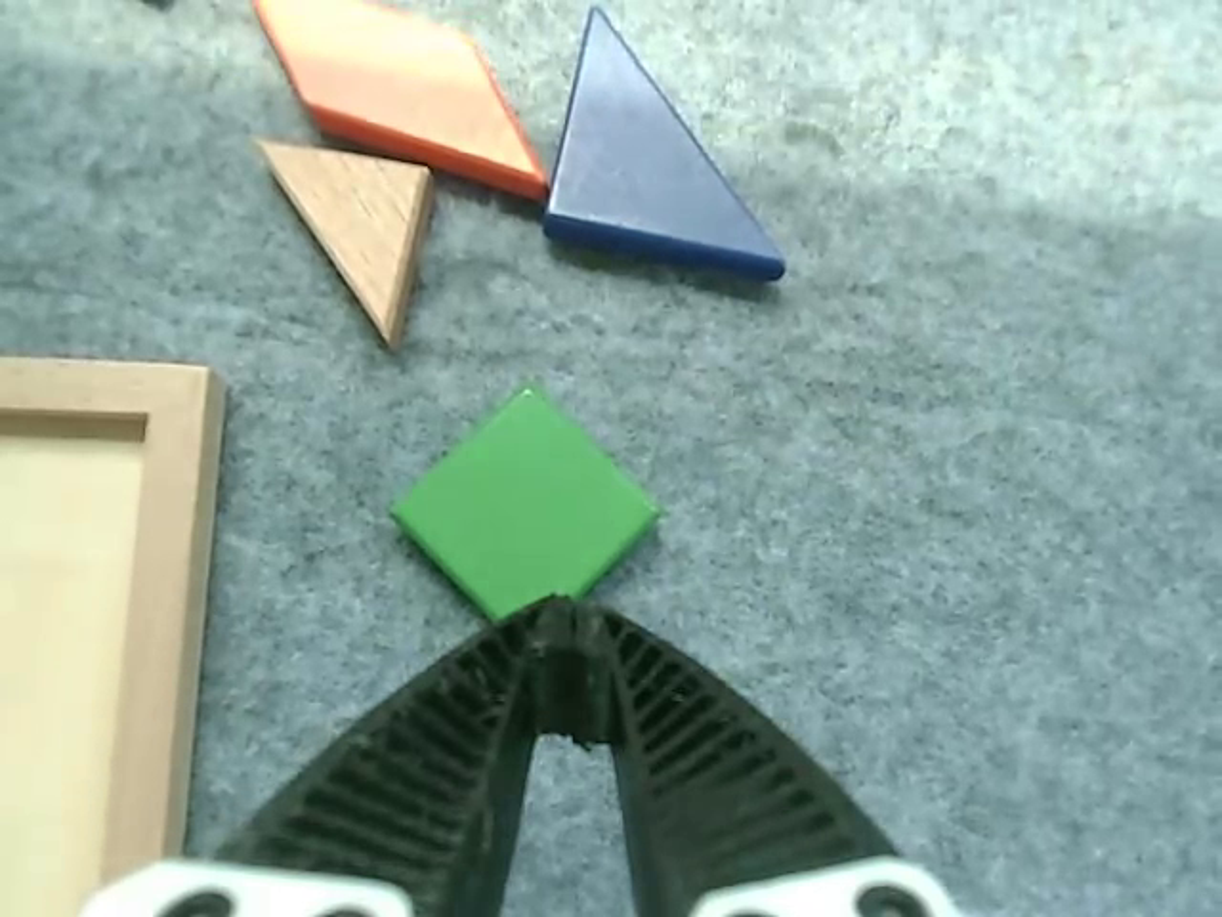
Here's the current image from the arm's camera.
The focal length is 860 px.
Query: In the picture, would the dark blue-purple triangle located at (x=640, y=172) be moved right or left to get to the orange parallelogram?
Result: left
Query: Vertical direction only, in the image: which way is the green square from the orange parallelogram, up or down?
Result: down
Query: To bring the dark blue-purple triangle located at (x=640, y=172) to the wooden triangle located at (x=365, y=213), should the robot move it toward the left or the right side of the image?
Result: left
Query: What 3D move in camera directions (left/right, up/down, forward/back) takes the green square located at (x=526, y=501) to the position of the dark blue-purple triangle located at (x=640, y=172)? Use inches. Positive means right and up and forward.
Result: 0.8, 2.5, 0.5
